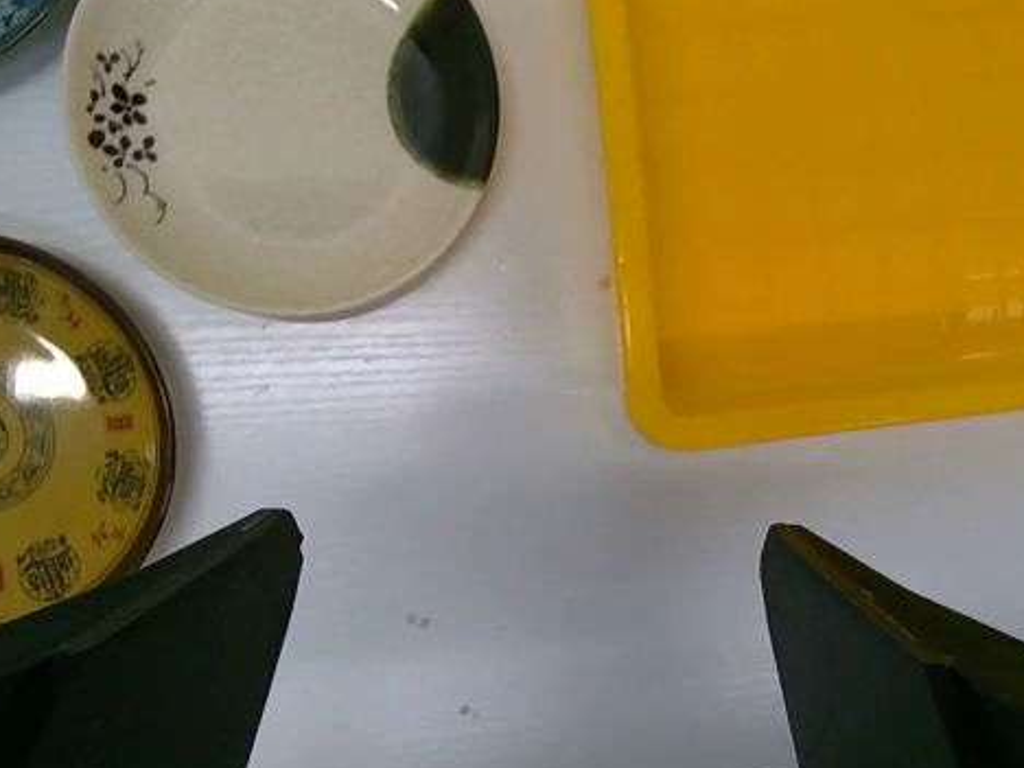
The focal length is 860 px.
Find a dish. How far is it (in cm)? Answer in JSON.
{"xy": [281, 75], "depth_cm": 31.7}
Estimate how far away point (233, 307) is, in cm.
30.9
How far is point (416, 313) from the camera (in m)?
0.328
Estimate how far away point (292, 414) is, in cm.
32.4
